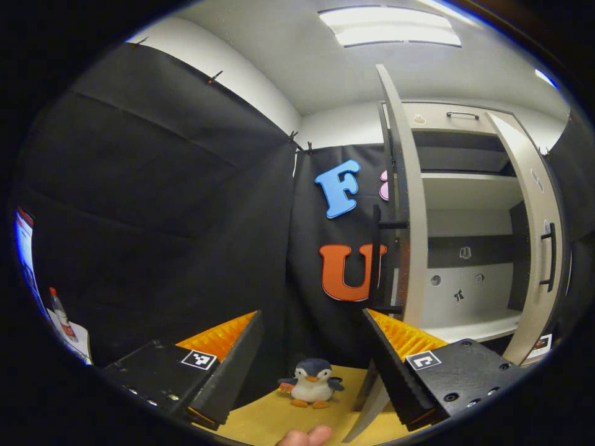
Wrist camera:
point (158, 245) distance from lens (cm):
46
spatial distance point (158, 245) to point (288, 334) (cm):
73
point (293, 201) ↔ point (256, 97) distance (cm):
105
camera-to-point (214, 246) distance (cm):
62
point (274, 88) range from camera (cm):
142
